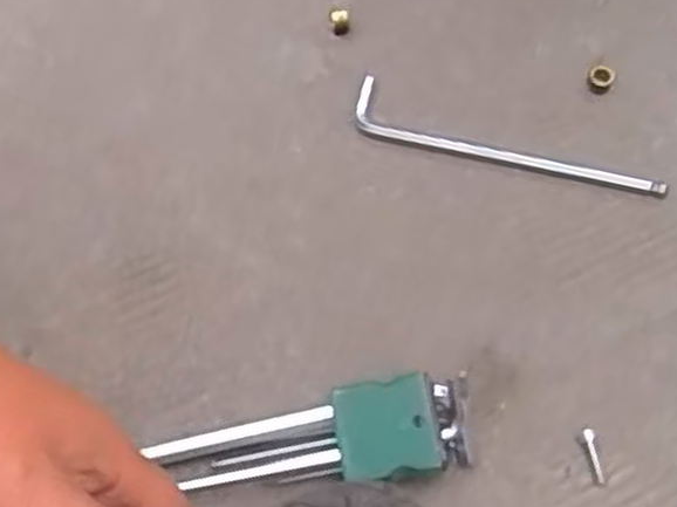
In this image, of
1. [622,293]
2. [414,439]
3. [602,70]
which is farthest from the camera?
[602,70]

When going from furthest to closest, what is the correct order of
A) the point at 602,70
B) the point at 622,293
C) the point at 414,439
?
1. the point at 602,70
2. the point at 622,293
3. the point at 414,439

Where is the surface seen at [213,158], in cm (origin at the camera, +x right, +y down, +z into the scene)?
(-7.3, -5.5, 54.7)

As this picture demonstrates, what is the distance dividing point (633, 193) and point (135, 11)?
1.082ft

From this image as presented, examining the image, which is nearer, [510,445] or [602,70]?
[510,445]

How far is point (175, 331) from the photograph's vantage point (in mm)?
510

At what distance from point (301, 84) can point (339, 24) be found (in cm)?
4.6

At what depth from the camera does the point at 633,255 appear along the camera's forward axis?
51.9 cm

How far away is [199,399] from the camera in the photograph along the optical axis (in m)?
0.492

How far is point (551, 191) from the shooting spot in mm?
537

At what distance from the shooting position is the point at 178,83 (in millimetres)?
573

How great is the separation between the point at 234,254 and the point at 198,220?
0.097ft

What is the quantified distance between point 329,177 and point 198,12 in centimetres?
14.8

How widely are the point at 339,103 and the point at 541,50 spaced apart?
0.132m

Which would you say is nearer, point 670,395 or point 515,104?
point 670,395

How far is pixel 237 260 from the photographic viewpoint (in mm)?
524

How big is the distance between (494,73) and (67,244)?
273mm

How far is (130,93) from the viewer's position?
1.869 ft

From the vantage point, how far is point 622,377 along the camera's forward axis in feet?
1.597

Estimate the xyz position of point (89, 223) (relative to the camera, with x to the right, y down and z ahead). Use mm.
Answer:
(-140, -17, 534)

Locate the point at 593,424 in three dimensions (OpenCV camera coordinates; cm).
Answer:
(13.2, 8.9, 47.7)

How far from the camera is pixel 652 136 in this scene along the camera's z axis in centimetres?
55.2
